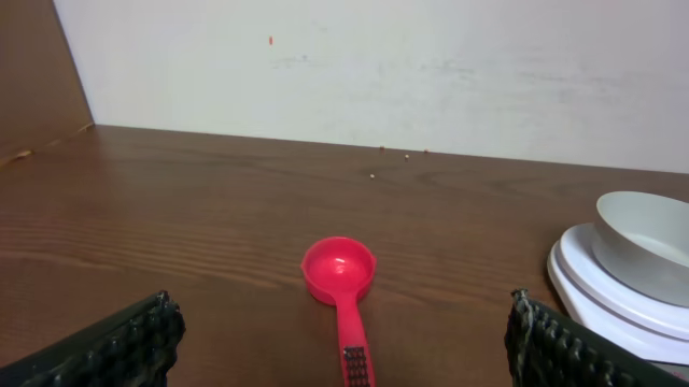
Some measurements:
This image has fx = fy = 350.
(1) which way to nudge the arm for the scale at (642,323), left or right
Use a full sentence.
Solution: Measured against the claw, the scale at (642,323) lies right.
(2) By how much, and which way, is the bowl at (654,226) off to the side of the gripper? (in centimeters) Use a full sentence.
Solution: To line the gripper up with the bowl at (654,226), it needs to move 30.1 cm to the right.
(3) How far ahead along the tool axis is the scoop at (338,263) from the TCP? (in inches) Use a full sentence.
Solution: For the fingertips to be even with the scoop at (338,263), the arm must advance 7.7 in.
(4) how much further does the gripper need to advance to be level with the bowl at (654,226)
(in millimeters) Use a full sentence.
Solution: The gripper's remaining advance to be level with the bowl at (654,226) is 221 mm.
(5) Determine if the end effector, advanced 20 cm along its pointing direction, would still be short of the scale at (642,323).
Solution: no
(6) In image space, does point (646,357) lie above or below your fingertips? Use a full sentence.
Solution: Point (646,357) appears below the fingertips in the picture.
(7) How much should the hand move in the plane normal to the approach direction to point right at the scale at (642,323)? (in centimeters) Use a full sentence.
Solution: The alignment correction needed for the scale at (642,323) in the end effector's frame is 23.1 cm to the right and 13.8 cm down.
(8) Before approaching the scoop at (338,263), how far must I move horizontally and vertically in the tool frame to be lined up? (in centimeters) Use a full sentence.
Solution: The in-plane displacement from the gripper axis to the scoop at (338,263) amounts to 0.8 cm to the left and 13.1 cm down.
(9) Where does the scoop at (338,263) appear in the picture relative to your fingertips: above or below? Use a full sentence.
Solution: In the picture, the scoop at (338,263) is above the fingertips.
